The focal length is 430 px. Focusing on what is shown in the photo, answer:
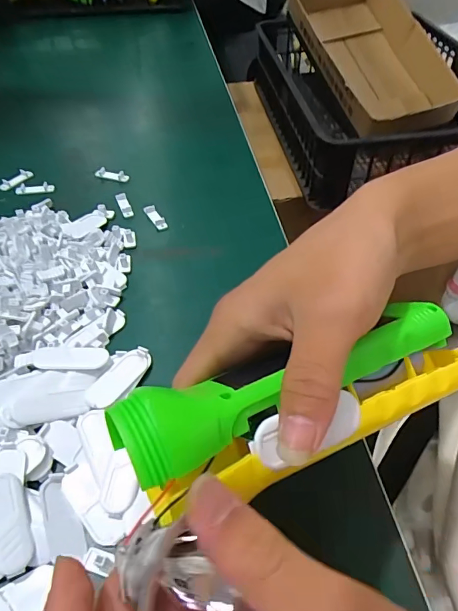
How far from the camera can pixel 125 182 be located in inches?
17.71

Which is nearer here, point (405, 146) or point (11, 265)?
point (11, 265)

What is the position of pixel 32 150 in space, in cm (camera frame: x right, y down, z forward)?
(-21.7, -17.1, 47.9)

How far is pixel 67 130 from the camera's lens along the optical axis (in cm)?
52.2

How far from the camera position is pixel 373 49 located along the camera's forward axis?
99.7 cm

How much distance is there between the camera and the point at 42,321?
0.314m

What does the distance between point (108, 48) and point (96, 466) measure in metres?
0.678

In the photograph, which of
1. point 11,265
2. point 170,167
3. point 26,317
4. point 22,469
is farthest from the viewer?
point 170,167

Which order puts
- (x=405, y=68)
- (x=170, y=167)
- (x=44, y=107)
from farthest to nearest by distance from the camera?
(x=405, y=68), (x=44, y=107), (x=170, y=167)

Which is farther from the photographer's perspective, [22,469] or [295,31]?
[295,31]

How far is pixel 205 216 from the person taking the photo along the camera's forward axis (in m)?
0.421

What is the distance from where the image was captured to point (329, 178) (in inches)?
27.55

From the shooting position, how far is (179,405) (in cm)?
16.1

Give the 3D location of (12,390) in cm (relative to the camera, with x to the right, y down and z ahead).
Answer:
(-13.2, 5.2, 26.5)

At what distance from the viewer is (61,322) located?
0.315 meters

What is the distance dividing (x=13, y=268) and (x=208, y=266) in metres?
0.155

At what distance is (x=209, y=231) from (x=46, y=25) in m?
0.643

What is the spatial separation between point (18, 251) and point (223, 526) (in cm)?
30.6

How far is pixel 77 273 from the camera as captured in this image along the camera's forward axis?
34.6cm

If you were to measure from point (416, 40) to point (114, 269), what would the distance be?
3.241ft

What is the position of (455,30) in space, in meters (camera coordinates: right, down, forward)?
(0.615, -0.747, 1.177)

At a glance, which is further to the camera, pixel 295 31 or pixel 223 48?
pixel 223 48

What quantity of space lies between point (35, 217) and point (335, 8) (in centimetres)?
97.3
